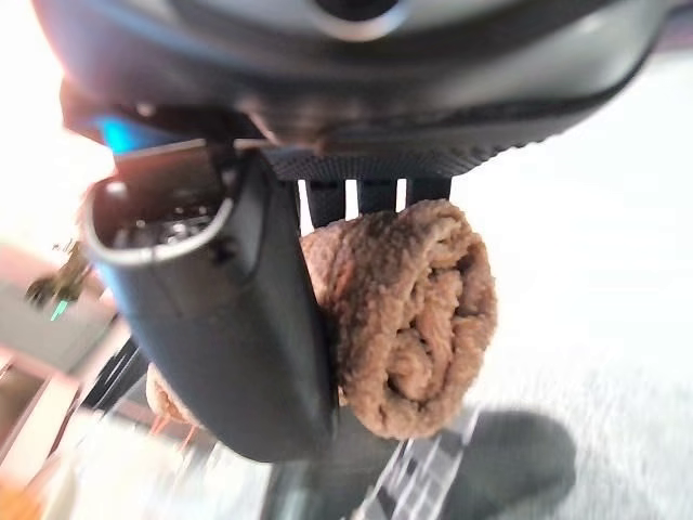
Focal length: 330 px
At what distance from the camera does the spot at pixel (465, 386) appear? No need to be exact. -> 8 centimetres, roughly.
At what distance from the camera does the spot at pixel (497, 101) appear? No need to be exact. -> 5 centimetres, roughly.
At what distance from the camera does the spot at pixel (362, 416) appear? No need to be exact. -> 7 centimetres, roughly.
